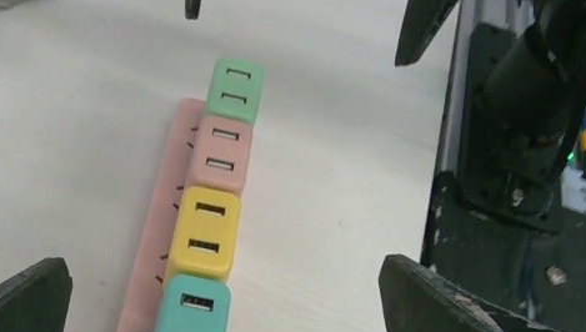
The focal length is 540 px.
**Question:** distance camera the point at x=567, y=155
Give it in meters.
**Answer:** 0.398 meters

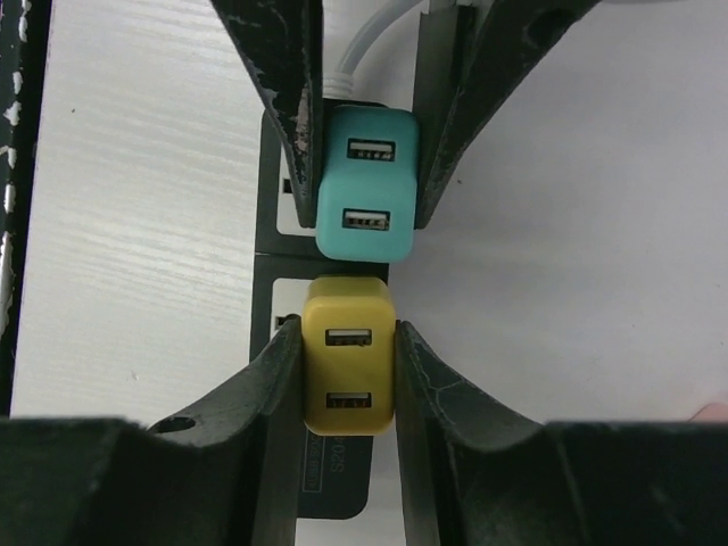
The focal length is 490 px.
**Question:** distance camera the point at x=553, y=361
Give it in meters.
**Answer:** 0.217 meters

